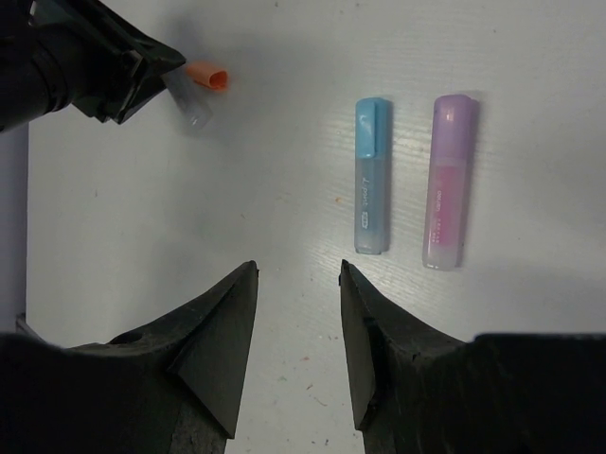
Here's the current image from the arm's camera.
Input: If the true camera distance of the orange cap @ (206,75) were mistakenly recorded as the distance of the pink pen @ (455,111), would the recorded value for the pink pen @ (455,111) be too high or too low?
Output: too high
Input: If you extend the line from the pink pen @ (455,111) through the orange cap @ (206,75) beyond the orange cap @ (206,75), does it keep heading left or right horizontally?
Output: left
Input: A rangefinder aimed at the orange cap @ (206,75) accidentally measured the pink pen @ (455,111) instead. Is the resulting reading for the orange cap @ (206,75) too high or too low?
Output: too low
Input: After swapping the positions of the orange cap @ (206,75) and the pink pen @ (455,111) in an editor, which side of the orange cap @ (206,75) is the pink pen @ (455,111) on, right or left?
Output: left
